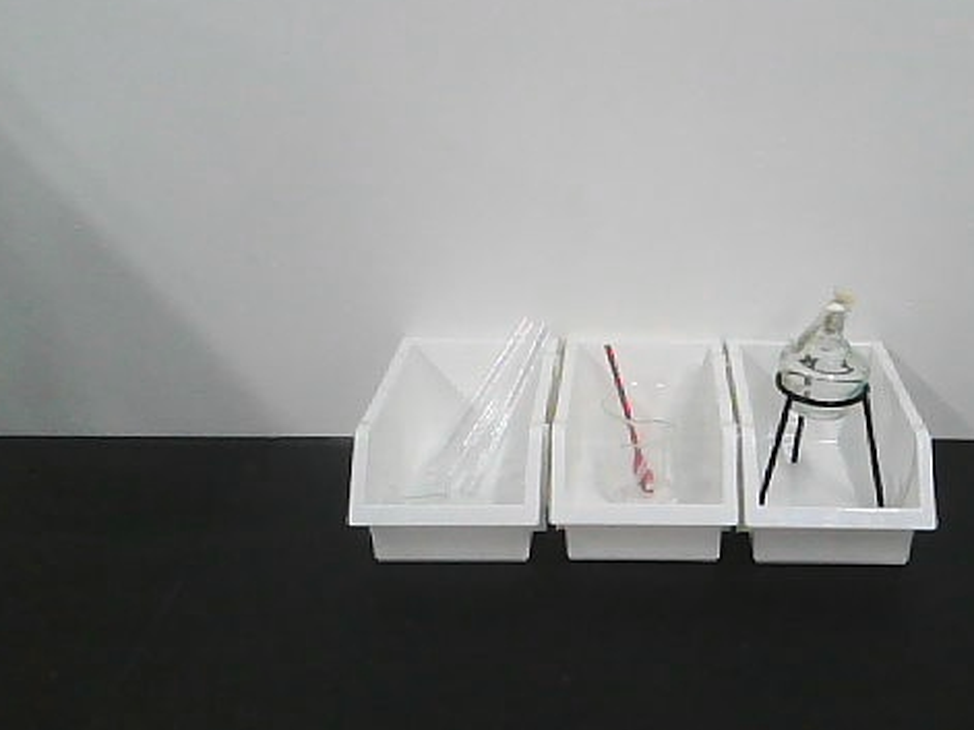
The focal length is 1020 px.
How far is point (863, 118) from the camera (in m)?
0.925
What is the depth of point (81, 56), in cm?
90.2
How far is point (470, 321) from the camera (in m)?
1.007
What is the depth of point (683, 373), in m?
1.012
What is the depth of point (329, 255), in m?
0.976
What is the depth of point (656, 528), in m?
0.840
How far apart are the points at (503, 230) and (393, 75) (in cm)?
16.9
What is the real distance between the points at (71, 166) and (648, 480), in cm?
61.0
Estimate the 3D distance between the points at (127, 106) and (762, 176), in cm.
58.2
